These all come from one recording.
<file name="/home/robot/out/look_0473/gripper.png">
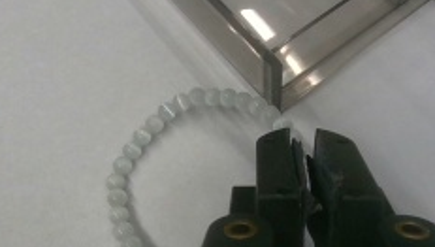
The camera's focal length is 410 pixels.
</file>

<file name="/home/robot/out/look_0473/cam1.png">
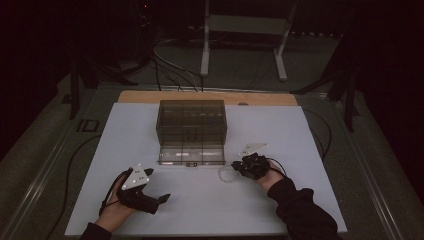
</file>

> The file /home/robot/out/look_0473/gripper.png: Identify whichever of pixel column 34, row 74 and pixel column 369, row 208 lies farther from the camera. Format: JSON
{"result": "pixel column 34, row 74"}
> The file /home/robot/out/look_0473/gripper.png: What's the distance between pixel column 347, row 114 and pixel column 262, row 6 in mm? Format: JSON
{"result_mm": 56}
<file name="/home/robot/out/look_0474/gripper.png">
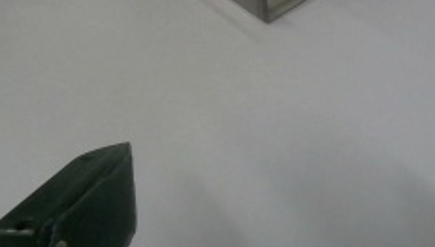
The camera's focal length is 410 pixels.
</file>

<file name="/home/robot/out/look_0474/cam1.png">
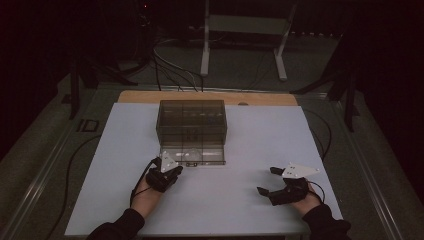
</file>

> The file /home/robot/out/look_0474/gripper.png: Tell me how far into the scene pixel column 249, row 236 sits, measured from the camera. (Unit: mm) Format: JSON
{"result_mm": 147}
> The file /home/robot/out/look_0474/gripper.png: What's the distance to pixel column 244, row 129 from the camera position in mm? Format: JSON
{"result_mm": 179}
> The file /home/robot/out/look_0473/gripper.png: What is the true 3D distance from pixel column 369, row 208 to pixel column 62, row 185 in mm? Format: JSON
{"result_mm": 102}
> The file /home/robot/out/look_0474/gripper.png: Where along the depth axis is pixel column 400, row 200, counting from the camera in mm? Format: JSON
{"result_mm": 146}
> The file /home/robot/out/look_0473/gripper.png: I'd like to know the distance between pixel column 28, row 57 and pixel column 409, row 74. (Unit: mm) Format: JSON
{"result_mm": 141}
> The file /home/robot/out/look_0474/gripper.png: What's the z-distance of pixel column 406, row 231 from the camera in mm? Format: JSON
{"result_mm": 139}
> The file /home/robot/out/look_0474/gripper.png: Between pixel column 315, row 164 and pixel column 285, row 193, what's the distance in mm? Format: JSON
{"result_mm": 18}
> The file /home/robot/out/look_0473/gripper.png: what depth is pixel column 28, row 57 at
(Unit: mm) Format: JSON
{"result_mm": 162}
